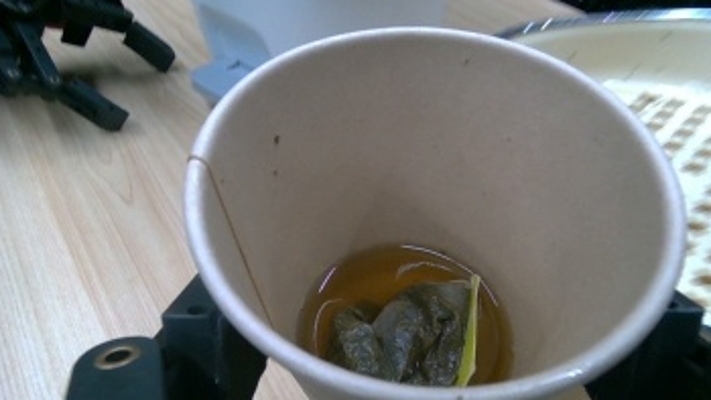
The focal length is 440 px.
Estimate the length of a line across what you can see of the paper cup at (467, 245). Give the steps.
Real size ≈ 6.7 cm
Opposite edges: (191, 245), (683, 245)
Apparent size = 683 − 191 = 492 px
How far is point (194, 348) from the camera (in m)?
0.069
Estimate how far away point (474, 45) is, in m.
0.086
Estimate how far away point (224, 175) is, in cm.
7.3
